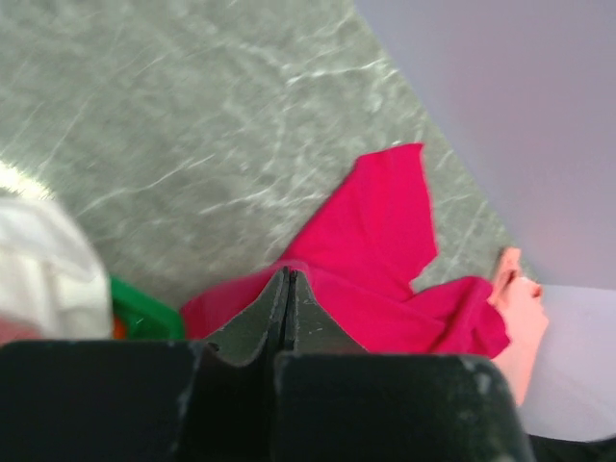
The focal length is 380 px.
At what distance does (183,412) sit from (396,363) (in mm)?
19

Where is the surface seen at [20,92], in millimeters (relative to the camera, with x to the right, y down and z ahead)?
(-202, -99, 263)

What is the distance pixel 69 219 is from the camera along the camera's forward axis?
228 mm

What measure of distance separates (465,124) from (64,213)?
54.9 cm

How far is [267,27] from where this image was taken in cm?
39.5

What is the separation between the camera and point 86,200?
0.290 m

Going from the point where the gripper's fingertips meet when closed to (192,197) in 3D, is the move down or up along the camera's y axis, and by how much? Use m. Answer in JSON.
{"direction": "up", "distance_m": 0.050}

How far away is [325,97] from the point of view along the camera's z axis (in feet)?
1.475

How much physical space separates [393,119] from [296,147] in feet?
0.603

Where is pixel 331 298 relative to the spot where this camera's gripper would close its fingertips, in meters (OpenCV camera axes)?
(0.035, 0.059, 0.296)

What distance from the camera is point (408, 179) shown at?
0.551m

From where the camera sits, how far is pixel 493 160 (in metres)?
0.619

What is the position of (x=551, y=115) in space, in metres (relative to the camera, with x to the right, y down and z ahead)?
(0.329, -0.159, 0.500)

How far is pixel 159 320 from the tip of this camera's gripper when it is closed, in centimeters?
15.9

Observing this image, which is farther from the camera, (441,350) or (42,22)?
(441,350)

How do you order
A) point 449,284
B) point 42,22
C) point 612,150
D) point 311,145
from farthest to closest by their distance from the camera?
1. point 449,284
2. point 612,150
3. point 311,145
4. point 42,22

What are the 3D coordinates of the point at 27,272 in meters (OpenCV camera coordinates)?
(-0.152, 0.021, 0.203)

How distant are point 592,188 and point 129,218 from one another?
25.80 inches

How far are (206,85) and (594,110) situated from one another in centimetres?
47.2

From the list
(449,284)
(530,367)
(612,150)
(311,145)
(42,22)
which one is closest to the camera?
(42,22)

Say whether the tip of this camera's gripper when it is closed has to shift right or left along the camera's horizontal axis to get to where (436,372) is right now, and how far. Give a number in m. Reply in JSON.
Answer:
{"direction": "right", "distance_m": 0.017}

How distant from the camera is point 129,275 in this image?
31.1 centimetres

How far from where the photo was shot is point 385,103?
52.0 cm

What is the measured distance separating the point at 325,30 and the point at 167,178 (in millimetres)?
270

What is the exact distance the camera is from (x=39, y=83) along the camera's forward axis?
0.887 ft

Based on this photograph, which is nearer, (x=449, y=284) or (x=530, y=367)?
(x=449, y=284)

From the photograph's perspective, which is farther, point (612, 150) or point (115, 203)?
point (612, 150)
